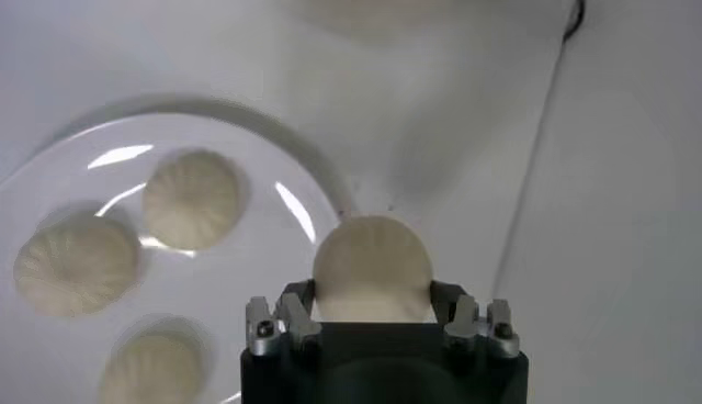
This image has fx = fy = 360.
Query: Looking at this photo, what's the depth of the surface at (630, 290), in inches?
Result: I'd say 10.8 inches.
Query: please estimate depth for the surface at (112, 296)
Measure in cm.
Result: Approximately 33.6 centimetres.
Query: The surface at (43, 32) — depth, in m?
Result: It's about 0.317 metres away.
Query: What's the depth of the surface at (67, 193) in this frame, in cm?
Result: Approximately 31.5 centimetres.
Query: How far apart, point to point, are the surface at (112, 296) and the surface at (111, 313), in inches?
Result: Roughly 0.6 inches.
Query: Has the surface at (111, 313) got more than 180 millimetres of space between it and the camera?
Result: yes
